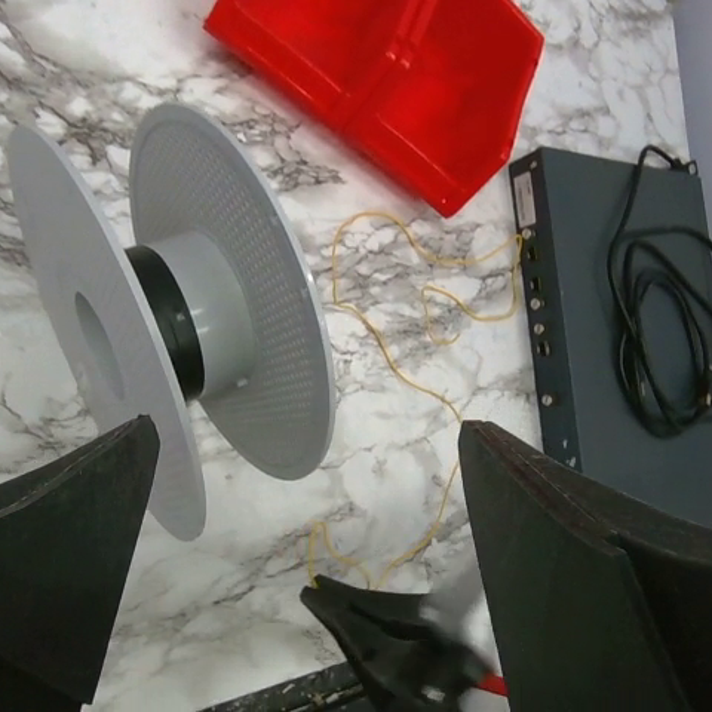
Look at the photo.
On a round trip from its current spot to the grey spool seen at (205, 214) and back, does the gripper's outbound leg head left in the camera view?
yes
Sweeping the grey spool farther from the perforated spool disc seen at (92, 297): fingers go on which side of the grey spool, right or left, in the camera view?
left
